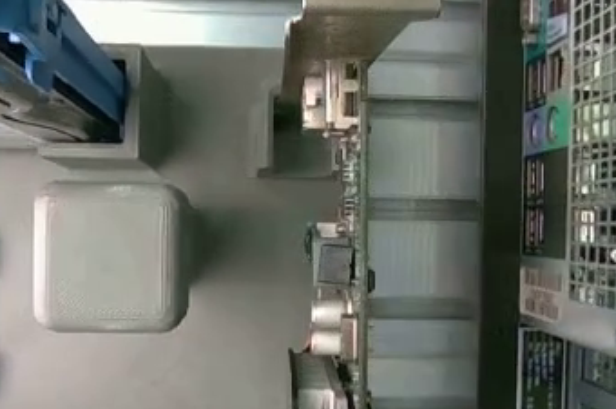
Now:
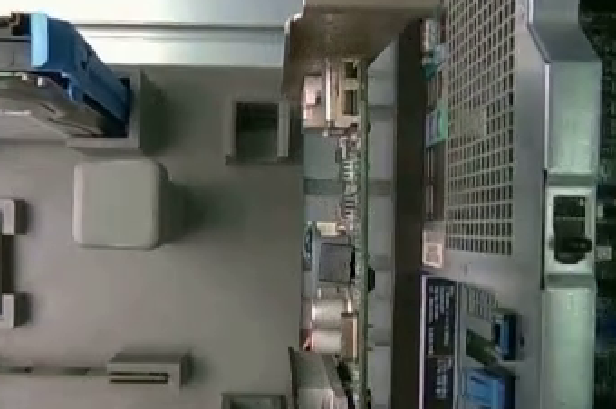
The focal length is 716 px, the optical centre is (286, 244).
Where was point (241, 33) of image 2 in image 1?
[280, 4]
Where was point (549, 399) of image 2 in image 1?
out of view
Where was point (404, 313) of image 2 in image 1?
[494, 378]
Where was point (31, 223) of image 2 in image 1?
out of view
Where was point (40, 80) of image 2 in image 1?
out of view
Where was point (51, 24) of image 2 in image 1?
out of view
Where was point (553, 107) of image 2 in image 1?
out of view
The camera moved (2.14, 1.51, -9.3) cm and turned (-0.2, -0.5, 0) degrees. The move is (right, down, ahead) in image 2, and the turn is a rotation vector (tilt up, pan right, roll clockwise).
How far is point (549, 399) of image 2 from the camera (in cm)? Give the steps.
In image 1: out of view, so can't triangulate
Depth ≈ 21.0 cm
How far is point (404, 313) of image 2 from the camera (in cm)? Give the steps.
In image 1: (494, 378)
Lens distortion: small
With the camera's turn undone = (494, 378) rotated by (0.2, 0.5, 0) degrees = (501, 376)
Disparity in x = 501 - 404 = 97 px
Pixels from centre = 501 - 286 = 215 px
Depth = (focal length * move right - pixels from centre * move ahead) / disparity = (716 * 2.14 - 215 * (-9.3)) / 97 = (1532.24 - (-1999.5)) / 97 = 3531.74 / 97 = 36.4 cm
